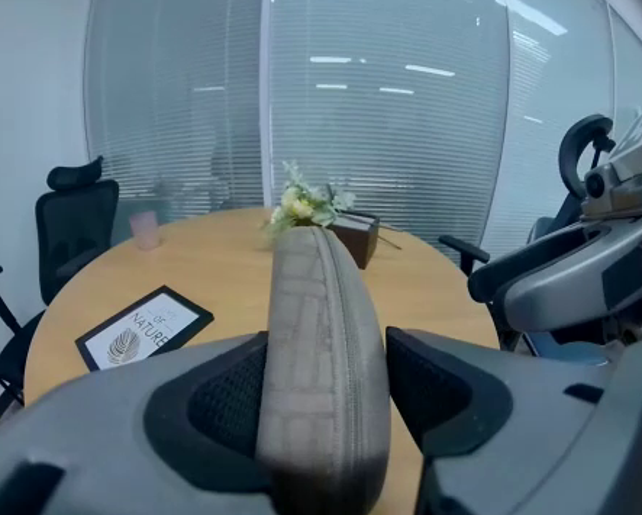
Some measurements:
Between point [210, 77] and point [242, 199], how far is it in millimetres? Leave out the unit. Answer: 548
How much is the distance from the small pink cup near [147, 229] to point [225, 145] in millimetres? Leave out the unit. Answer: 506
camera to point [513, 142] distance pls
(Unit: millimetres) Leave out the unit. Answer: 728
